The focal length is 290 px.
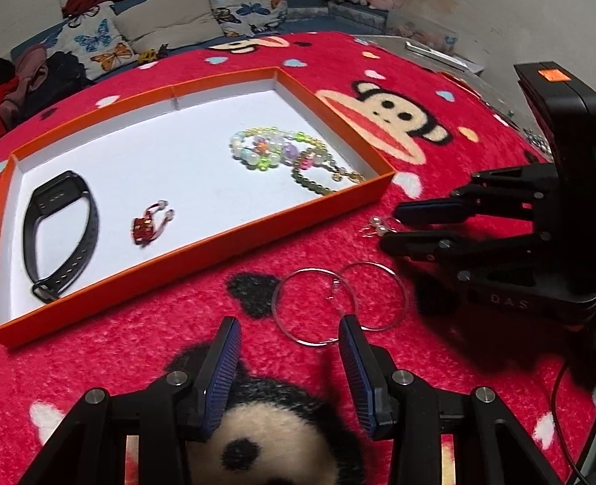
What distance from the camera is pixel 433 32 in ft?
4.360

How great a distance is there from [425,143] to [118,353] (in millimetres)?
331

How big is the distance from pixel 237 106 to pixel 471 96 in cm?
38.5

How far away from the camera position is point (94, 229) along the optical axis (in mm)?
158

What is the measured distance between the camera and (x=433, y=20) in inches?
53.75

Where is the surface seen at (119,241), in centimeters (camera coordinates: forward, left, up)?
(16.6, 12.0, 0.1)

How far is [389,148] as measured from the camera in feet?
0.868

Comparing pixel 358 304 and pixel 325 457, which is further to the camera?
pixel 358 304

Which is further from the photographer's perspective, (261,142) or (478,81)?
(478,81)

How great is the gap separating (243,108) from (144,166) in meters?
0.119

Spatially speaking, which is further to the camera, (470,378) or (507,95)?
(507,95)

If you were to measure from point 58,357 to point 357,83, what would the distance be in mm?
418

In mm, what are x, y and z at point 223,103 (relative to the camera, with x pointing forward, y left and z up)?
(269, 77, 147)

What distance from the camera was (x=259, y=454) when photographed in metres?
0.112

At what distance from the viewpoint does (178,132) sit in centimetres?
23.4

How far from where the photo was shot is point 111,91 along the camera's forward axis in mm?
285

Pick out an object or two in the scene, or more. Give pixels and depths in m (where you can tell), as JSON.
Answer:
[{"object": "small ring", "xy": [375, 227]}, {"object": "orange tray", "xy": [191, 257], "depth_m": 0.147}, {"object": "black wristband", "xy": [58, 234], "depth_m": 0.160}, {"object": "small red knot charm", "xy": [147, 229], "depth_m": 0.164}]

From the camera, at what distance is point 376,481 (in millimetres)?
106
